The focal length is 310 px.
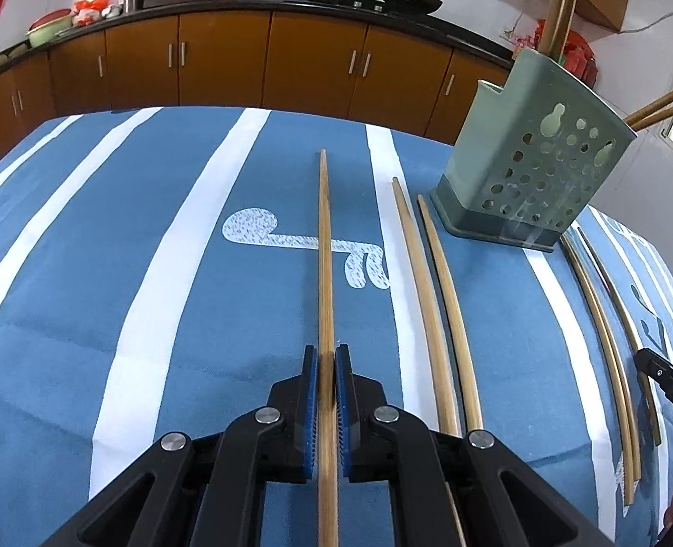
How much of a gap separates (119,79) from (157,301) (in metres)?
1.461

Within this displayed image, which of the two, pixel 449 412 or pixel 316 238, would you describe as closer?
pixel 449 412

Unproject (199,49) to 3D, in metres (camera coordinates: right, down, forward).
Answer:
(-0.544, -0.911, 0.902)

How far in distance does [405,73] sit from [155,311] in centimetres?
133.9

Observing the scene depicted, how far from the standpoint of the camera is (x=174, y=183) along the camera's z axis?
0.190 metres

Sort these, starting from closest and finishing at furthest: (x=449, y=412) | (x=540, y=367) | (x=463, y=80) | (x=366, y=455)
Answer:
(x=366, y=455) < (x=449, y=412) < (x=540, y=367) < (x=463, y=80)

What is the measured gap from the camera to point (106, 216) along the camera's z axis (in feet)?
0.520

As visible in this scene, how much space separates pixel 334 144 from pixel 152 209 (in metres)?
0.171

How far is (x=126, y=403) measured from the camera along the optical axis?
0.097 meters

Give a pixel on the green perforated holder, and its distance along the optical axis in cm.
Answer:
(526, 165), 16.6 cm

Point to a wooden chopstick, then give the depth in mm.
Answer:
[325, 253], 166 mm

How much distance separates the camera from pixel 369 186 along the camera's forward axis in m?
0.229

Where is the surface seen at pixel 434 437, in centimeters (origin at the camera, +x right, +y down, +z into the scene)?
(2.7, 4.5, 7.2)

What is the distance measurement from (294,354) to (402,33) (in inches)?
51.83

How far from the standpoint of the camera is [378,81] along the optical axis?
43.49 inches

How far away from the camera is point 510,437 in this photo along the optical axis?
0.119 meters

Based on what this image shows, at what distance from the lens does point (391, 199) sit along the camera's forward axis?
0.224 metres

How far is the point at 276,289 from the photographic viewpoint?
0.151 meters

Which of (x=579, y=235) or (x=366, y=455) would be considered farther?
(x=579, y=235)
